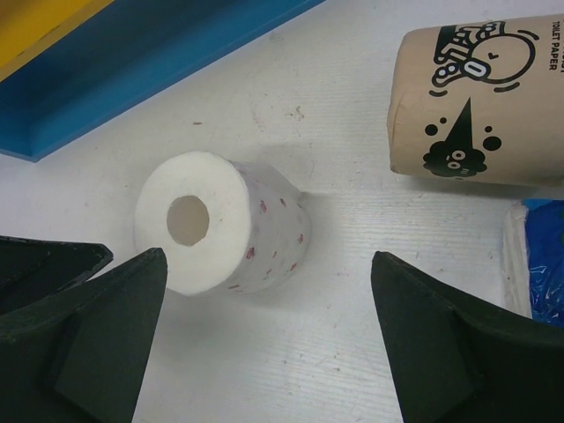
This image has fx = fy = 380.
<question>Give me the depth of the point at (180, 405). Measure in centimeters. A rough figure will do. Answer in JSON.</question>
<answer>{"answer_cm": 39}</answer>
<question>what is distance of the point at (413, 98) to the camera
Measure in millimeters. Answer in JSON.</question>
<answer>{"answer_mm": 245}</answer>
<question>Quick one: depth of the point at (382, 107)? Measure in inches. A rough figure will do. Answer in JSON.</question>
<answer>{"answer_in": 14}</answer>
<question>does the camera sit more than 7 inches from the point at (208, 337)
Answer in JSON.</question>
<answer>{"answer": true}</answer>
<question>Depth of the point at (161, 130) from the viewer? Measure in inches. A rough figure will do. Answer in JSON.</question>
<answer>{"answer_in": 18}</answer>
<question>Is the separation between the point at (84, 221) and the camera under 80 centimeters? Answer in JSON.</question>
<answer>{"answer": true}</answer>
